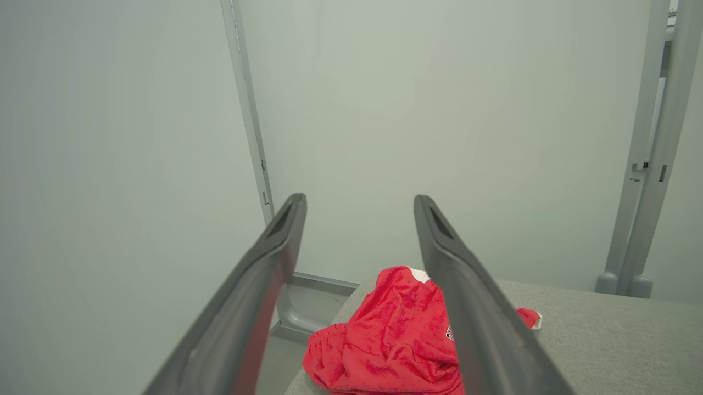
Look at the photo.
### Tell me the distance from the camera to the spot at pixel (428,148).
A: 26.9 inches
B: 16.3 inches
A

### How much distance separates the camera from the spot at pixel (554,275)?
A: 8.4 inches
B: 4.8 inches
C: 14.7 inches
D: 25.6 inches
D

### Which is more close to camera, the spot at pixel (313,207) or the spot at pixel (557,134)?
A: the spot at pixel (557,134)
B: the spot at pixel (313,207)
A

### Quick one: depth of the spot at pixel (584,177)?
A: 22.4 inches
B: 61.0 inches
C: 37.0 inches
A

